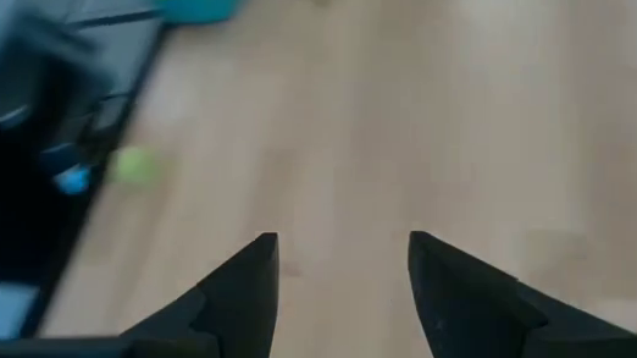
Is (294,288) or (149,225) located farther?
(149,225)

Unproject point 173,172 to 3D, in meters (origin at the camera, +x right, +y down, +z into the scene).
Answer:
(-0.159, -0.007, 0.429)

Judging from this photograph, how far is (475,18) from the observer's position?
1.372ft

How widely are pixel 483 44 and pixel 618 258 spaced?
0.231m

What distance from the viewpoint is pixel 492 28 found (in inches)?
16.00

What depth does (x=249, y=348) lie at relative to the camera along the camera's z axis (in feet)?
0.225

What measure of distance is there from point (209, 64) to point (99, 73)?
0.177m

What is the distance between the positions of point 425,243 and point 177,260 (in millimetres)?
328

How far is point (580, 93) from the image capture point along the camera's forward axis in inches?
13.68

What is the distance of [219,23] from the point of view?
531 millimetres

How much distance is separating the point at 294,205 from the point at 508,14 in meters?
0.296

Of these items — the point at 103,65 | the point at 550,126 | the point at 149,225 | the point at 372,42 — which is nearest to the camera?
the point at 550,126

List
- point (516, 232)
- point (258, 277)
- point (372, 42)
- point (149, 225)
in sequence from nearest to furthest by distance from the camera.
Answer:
1. point (258, 277)
2. point (516, 232)
3. point (149, 225)
4. point (372, 42)

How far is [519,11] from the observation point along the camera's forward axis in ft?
1.338

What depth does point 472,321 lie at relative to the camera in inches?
2.94

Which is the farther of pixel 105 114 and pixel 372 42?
pixel 105 114

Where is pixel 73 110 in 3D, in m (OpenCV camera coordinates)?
(-0.312, -0.087, 0.494)

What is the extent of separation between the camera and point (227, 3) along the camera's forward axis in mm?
511

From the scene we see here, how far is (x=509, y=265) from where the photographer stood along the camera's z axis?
0.297 meters

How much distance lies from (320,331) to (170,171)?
0.242 meters

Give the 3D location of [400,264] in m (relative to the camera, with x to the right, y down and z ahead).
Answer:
(0.067, 0.069, 0.318)

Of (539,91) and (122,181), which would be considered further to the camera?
(122,181)

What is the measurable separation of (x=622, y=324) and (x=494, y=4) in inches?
12.79
